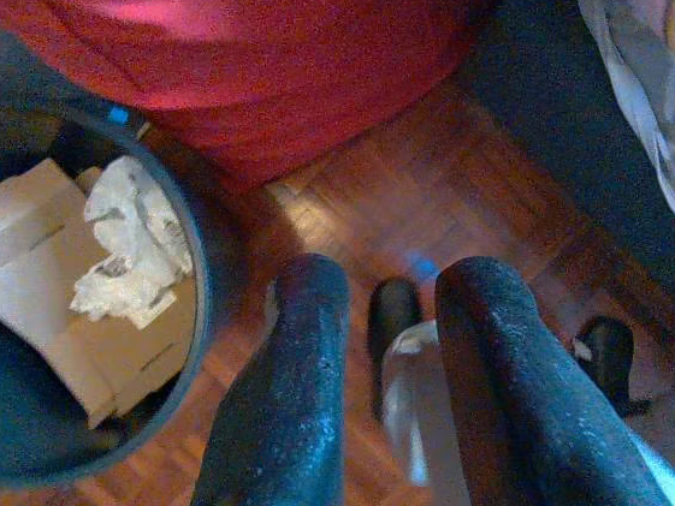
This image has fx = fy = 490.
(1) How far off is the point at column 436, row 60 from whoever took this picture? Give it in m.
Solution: 0.46 metres
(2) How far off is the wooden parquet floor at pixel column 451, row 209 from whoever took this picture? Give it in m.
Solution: 0.63 metres
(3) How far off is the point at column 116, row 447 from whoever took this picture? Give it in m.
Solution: 0.39 metres
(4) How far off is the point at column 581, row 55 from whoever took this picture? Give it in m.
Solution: 0.36 metres
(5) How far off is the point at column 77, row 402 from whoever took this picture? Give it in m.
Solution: 0.50 metres
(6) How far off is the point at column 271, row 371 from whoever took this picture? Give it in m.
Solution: 0.07 metres
